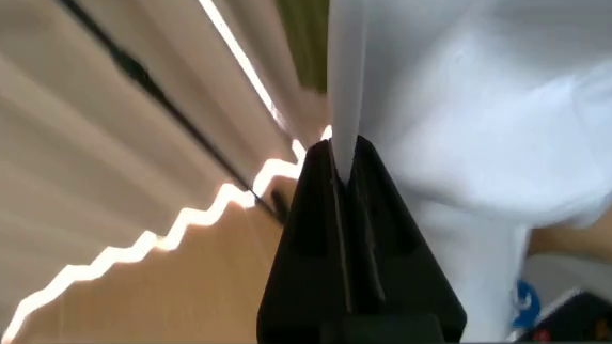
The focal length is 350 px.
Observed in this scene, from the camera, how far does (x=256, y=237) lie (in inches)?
48.41

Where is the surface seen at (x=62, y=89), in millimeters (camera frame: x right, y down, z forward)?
(-515, -175, 742)

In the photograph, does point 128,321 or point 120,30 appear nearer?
point 120,30

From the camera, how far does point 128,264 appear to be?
1.333 metres

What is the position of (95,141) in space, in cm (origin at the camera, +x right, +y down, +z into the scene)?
(-52.6, -7.7, 87.9)

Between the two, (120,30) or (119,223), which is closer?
(120,30)

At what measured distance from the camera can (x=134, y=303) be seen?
1.258m

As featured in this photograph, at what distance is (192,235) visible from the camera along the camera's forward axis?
4.278 feet

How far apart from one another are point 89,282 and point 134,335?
310 mm

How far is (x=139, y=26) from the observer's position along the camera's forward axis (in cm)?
70.5

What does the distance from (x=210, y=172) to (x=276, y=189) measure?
0.821ft

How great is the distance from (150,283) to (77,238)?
28.6 centimetres

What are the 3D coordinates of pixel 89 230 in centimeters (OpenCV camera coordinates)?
(-70.3, 18.9, 114.7)

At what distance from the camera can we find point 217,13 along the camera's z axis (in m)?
0.749

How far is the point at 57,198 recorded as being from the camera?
981mm

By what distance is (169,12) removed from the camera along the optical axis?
706 mm

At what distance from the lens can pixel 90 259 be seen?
50.23 inches

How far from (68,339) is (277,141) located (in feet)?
3.391

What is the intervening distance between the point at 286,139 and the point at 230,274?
1.628 feet

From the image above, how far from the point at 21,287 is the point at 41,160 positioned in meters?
0.675

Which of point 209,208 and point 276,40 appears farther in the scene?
point 209,208
